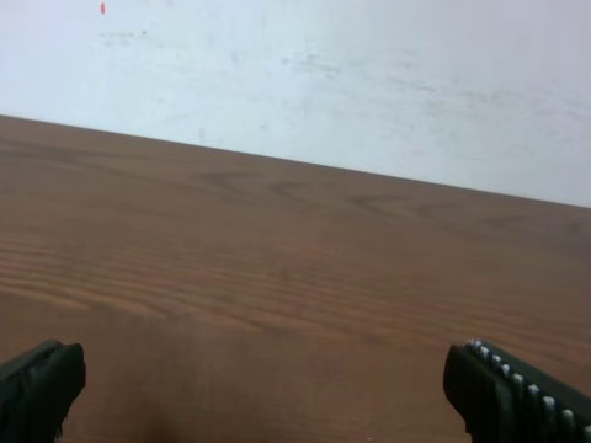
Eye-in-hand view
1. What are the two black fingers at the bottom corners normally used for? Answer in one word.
Gripping
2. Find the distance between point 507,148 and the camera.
63.4 centimeters
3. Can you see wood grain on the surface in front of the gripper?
Yes, you can.
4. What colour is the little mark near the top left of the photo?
The little mark is red.
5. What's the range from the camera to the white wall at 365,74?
55.9 centimeters
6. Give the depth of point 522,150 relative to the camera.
63.9 centimeters
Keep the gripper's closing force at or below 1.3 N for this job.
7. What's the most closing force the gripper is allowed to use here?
1.3 N
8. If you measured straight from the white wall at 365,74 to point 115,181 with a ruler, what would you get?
36.1 centimeters
